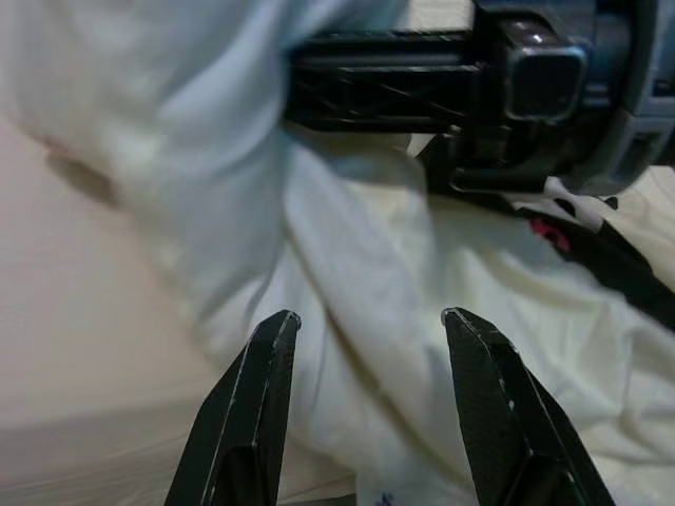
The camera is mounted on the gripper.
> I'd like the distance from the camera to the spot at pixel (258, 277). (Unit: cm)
The spot at pixel (258, 277) sits about 12.4 centimetres away.
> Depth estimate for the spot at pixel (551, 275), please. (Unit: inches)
Close to 7.2 inches.
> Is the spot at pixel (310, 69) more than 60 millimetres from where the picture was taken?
Yes.
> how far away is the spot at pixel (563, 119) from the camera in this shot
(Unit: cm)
Approximately 11.4 centimetres.
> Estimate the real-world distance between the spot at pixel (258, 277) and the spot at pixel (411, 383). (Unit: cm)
It comes to 5.3 centimetres.
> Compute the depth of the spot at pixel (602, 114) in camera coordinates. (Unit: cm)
Its depth is about 11.4 centimetres.
